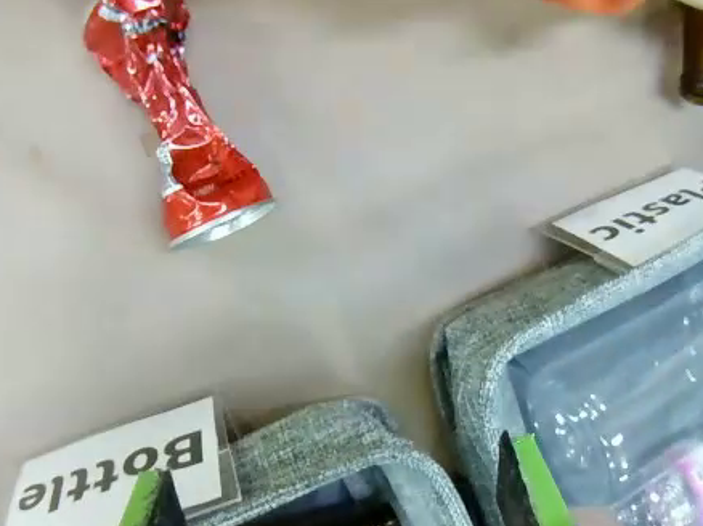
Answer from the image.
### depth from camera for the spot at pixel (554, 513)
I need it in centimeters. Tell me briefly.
10.8 cm.

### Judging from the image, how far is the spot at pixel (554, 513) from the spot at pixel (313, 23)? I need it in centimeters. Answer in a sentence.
It comes to 26.7 cm.

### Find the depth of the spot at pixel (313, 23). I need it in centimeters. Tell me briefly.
Looks like 29.5 cm.

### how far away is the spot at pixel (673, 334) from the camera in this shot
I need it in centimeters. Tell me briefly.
33.0 cm.

